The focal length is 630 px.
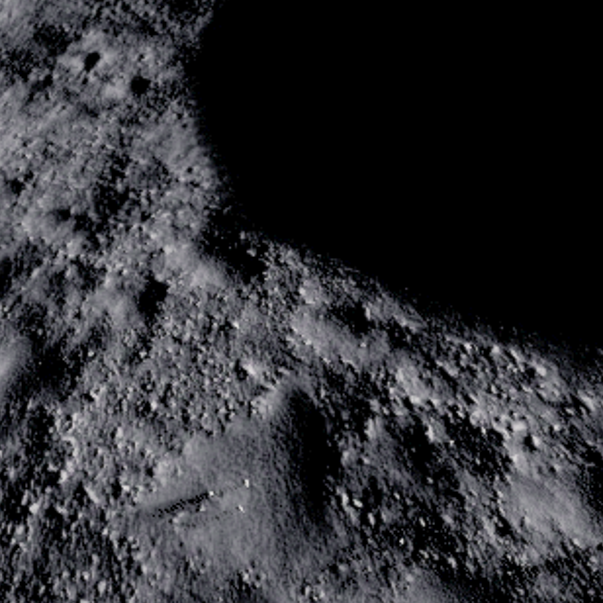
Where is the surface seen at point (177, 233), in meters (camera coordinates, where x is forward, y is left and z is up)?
(6.96, 1.43, 0.77)

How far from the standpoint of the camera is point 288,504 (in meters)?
4.42

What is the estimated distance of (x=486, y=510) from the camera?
14.3 feet

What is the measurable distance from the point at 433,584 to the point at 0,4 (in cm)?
1610

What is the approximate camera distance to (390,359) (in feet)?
17.5

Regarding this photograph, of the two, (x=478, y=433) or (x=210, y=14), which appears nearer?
(x=478, y=433)

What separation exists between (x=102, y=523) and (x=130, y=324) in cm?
205

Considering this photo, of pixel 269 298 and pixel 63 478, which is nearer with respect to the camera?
pixel 63 478

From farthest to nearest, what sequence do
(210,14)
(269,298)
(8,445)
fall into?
(210,14)
(269,298)
(8,445)

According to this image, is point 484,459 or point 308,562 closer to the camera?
point 308,562

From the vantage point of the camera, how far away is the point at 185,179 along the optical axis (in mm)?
7866

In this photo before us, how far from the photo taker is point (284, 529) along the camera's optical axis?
4.29 m

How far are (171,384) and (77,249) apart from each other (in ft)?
8.43

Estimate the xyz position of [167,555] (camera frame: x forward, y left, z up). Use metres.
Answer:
(4.20, 0.92, -1.70)

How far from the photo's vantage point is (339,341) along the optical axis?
553 centimetres

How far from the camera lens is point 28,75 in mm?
11223

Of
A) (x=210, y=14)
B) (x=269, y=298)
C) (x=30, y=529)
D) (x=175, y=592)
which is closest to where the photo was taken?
(x=175, y=592)

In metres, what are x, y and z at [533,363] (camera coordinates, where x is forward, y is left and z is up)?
(5.23, -1.72, -0.46)

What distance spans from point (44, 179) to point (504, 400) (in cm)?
656

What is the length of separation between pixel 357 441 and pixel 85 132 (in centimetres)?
699

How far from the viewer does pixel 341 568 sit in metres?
4.09

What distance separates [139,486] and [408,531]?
188 cm

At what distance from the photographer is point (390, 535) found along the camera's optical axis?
167 inches
